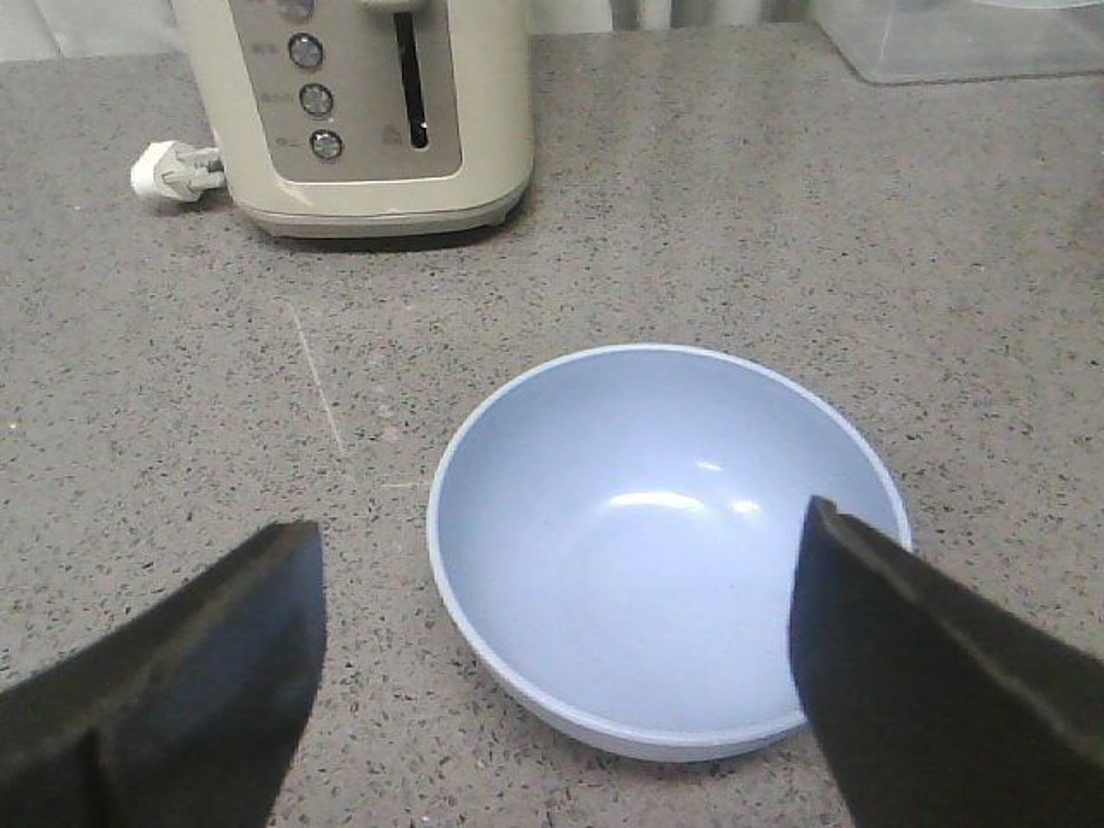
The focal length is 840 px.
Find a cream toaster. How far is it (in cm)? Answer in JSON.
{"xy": [356, 104], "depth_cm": 36.0}
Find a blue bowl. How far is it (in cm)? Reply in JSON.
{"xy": [664, 542], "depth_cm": 29.1}
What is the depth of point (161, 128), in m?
0.52
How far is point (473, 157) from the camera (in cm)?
38.7
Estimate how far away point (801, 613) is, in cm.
10.7
